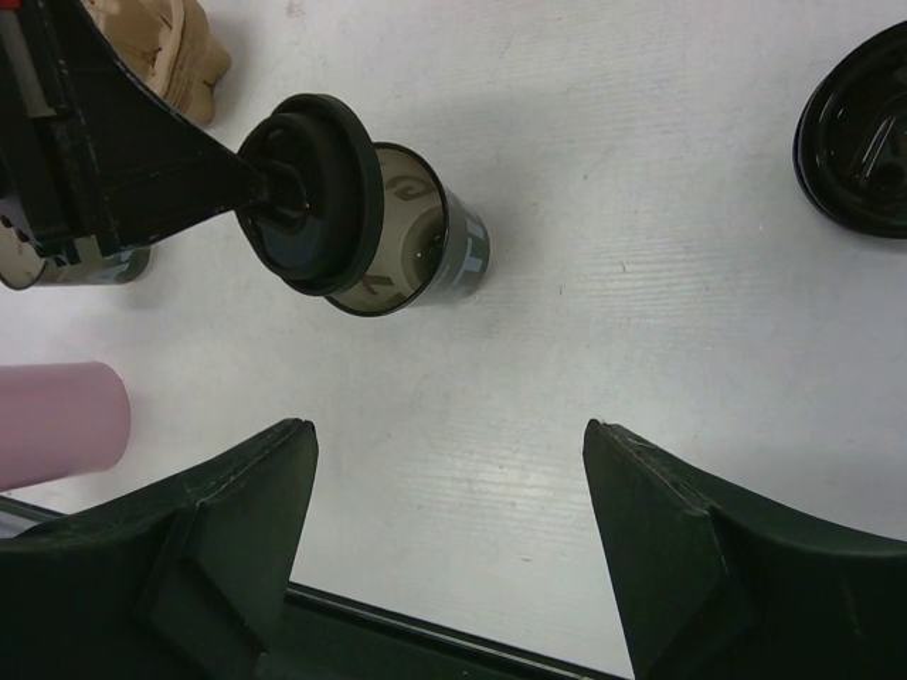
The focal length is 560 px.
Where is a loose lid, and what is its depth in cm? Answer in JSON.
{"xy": [863, 131], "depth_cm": 24.6}
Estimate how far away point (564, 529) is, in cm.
33.2
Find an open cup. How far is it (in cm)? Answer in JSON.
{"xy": [427, 248], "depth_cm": 28.8}
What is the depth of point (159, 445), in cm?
49.2
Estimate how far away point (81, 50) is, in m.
0.18
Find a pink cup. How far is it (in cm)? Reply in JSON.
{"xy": [57, 422], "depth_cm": 45.9}
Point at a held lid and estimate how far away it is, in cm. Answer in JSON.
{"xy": [305, 191], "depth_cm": 23.4}
